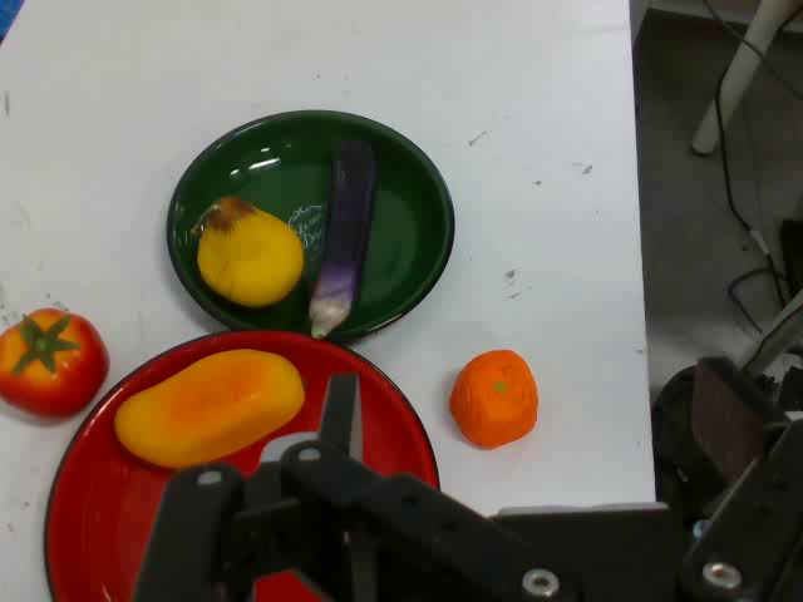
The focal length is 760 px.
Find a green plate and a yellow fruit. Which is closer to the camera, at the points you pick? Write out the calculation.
Green plate: pixel (271, 162), depth ≈ 65.0 cm
Yellow fruit: pixel (249, 251), depth ≈ 53.3 cm
Comparison: 53.3 < 65.0
Answer: yellow fruit
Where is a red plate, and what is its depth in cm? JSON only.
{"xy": [107, 492], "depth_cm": 48.8}
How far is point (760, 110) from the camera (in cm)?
155.4
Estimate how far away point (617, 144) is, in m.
0.688
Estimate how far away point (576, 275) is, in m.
0.613
